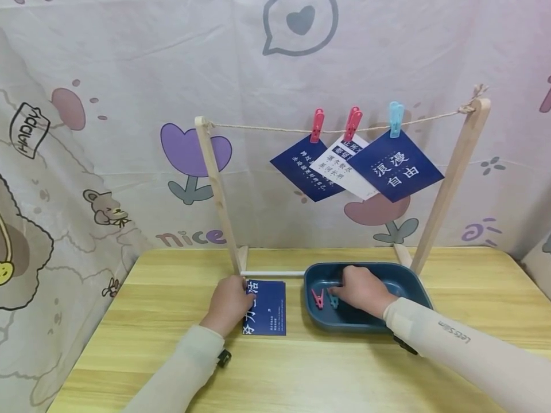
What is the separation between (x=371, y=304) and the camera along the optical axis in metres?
0.502

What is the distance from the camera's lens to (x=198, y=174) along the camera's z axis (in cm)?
57.3

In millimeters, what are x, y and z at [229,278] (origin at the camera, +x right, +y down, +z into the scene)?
(-102, 176, 582)

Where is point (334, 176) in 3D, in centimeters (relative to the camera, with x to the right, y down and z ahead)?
(10.5, -6.0, 48.6)

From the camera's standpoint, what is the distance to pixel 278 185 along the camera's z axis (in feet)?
1.976

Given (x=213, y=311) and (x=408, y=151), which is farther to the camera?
(x=213, y=311)

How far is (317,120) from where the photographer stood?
40.9 cm

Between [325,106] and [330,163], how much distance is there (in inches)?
4.19

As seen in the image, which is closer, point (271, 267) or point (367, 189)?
point (367, 189)

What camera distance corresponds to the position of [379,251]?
0.734m

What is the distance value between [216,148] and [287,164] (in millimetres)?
157

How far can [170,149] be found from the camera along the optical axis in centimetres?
53.0

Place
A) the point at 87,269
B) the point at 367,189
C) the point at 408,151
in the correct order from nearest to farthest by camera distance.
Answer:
1. the point at 408,151
2. the point at 367,189
3. the point at 87,269

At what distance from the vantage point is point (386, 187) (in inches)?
19.37

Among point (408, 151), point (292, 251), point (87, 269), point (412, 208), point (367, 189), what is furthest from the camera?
point (292, 251)

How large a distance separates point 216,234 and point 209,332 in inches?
12.62

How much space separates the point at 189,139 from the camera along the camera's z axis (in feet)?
1.677

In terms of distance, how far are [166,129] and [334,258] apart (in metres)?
0.516

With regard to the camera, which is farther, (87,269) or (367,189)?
(87,269)

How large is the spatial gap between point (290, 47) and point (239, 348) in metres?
0.611

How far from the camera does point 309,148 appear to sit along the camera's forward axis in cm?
44.7

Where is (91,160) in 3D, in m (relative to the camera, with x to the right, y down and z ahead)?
(-0.376, -0.105, 0.519)

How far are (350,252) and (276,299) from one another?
0.245 metres
